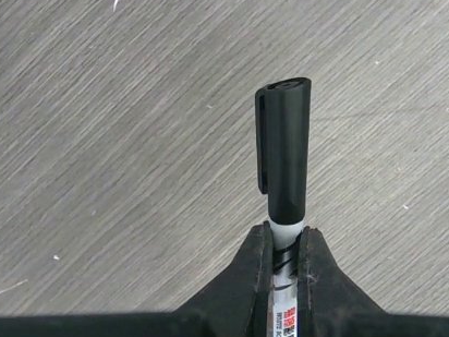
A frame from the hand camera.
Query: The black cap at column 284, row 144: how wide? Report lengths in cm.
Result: 1.3
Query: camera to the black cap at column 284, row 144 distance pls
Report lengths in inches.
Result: 4.8
